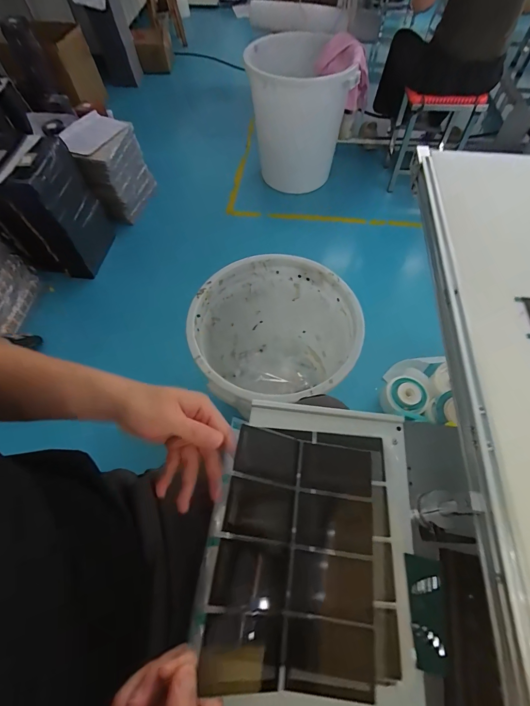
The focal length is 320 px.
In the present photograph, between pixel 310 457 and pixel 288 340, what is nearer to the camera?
pixel 310 457

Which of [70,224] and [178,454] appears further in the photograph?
[70,224]

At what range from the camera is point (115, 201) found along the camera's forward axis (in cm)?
154.7

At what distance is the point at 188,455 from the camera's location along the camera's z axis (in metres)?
0.39

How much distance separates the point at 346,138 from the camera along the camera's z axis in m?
1.87

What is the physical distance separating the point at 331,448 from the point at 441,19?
182.2 centimetres

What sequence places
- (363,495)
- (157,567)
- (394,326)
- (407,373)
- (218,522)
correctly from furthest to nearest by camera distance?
1. (394,326)
2. (407,373)
3. (157,567)
4. (363,495)
5. (218,522)

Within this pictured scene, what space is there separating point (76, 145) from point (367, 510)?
1919mm

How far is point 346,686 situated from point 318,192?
211.0cm

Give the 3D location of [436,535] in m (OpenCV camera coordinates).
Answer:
(0.234, 0.245, 0.449)

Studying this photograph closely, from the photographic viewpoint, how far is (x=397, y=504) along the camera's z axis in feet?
1.46

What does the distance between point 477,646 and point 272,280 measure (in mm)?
861

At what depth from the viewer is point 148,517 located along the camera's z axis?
0.48 m

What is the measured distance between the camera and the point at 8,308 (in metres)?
1.32

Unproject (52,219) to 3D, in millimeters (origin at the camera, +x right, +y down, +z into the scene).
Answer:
(-844, -537, 1280)

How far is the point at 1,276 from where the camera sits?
1303 millimetres

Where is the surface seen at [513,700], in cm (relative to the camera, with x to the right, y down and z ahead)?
(19.6, 27.1, 26.7)

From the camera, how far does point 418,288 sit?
2.19 metres

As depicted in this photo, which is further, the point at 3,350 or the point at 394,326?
the point at 394,326

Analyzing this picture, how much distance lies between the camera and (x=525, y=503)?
0.31 metres

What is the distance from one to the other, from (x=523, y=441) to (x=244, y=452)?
29.5cm

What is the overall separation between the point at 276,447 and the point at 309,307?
2.379ft

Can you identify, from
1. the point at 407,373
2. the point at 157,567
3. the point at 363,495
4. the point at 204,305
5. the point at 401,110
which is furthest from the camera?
the point at 401,110
